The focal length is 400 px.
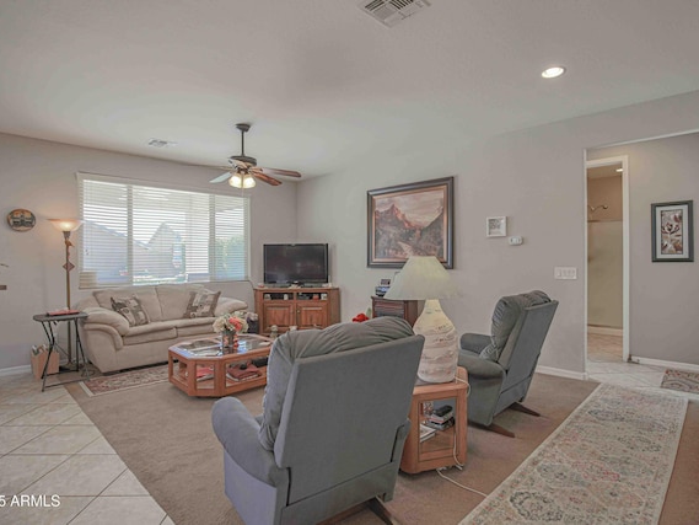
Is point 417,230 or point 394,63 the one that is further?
point 417,230

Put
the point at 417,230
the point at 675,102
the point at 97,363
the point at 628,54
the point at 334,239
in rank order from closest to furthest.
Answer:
the point at 628,54 → the point at 675,102 → the point at 97,363 → the point at 417,230 → the point at 334,239

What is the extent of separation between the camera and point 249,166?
4277mm

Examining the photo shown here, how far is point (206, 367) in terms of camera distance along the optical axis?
13.9 ft

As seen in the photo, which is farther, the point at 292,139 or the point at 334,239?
the point at 334,239

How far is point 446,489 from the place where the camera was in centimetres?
215

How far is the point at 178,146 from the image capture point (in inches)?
207

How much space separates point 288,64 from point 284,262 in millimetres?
3997

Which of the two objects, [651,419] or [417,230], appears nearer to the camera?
[651,419]

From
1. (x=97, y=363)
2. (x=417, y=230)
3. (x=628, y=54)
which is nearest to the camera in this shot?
(x=628, y=54)

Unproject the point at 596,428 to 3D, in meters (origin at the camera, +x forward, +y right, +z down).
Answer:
(2.86, 1.84, 1.23)

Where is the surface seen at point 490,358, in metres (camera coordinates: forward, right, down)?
(2.81, 1.02, 0.69)

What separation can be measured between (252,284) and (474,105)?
464 cm

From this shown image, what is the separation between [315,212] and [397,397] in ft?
18.5

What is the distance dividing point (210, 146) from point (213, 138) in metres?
0.42

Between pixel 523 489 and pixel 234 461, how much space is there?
1.54 metres

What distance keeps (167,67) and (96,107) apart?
1.32m

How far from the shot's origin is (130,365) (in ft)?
15.2

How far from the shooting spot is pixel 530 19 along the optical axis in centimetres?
241

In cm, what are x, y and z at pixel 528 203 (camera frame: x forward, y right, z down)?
(439, 204, -67)

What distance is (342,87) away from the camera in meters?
3.41

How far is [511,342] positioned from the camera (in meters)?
2.72

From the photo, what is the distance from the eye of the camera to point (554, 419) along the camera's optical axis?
304 centimetres
